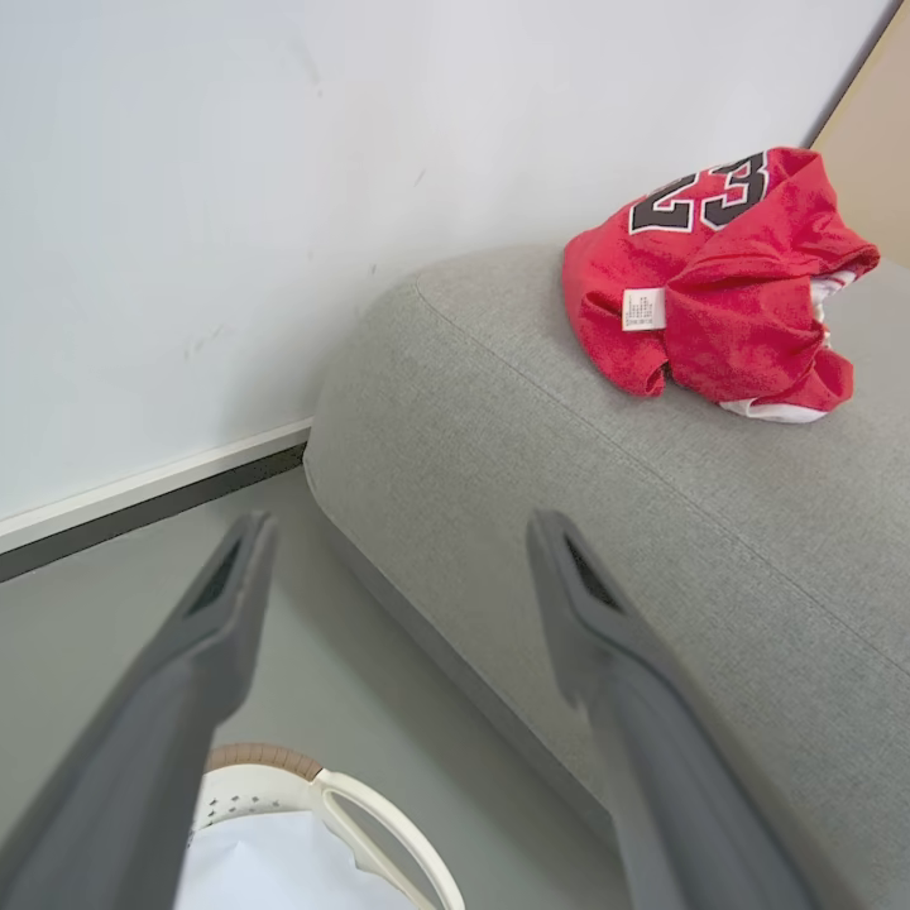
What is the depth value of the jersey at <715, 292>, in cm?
39.1 cm

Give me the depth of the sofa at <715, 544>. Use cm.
36.4 cm

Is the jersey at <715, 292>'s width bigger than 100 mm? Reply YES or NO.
YES

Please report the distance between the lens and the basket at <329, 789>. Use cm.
35.9 cm

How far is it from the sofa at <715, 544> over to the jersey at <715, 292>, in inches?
6.3 in

